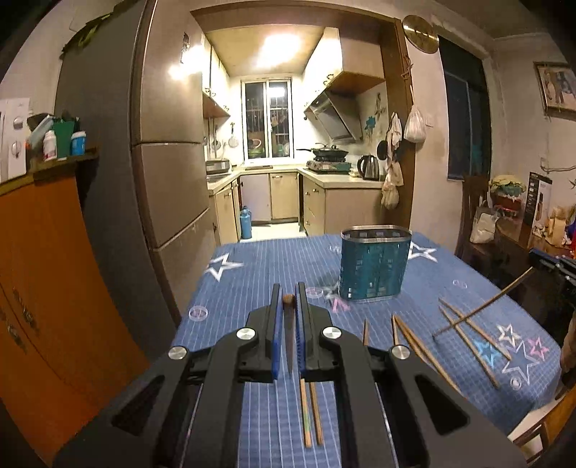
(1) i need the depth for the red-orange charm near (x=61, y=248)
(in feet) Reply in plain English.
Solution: I don't see the red-orange charm anywhere in the frame.
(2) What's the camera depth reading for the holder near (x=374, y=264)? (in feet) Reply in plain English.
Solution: Maybe 1.3 ft.
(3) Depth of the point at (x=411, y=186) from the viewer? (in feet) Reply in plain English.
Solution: The camera is 4.4 ft from the point at (x=411, y=186).
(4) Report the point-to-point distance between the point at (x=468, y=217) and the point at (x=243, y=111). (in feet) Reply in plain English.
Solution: Around 10.8 ft, point to point.
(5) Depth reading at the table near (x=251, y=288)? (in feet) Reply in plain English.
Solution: Close to 1.7 ft.
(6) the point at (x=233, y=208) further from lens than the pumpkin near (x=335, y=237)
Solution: I'd need a view that shows the pumpkin, and this one doesn't.
